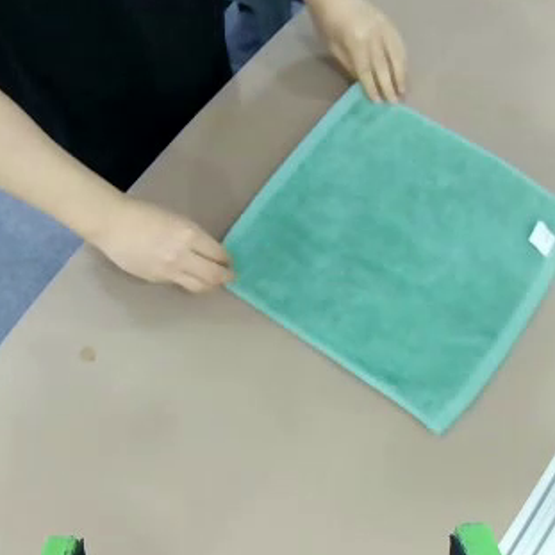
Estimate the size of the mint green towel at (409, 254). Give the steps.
True size ≈ 34.5 cm
Edges: (282, 166), (519, 330)
Size in the image = sqrt((519 - 282)^2 + (330 - 166)^2) = 288 px
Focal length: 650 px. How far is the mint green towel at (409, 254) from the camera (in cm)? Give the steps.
Distance = focal length * true size / size in the image = 650 * 34.5 / 288 = 77.9 cm
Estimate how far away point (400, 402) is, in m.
0.692
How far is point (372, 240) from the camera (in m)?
0.741
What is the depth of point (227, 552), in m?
0.667
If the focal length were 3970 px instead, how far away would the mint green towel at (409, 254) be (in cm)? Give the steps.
Distance = focal length * true size / size in the image = 3970 * 34.5 / 288 = 475.6 cm
